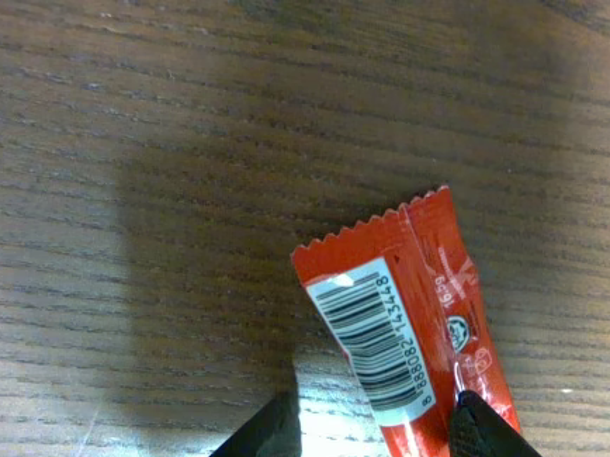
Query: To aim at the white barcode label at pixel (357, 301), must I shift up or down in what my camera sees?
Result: up
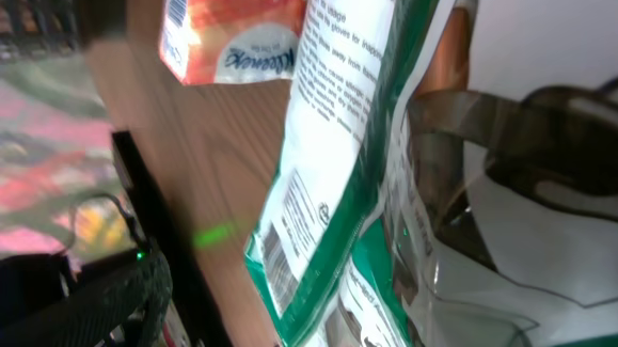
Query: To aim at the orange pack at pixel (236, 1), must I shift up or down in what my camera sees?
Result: up
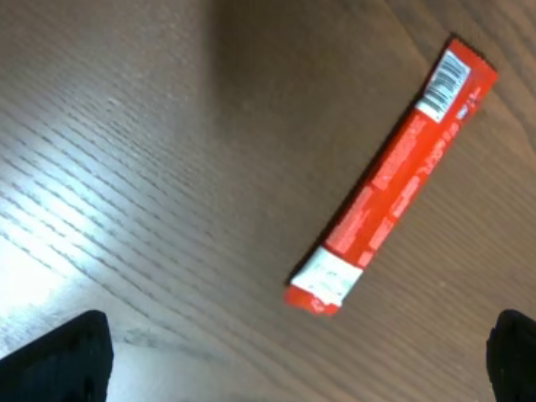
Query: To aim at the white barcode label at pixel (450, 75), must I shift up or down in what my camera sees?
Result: up
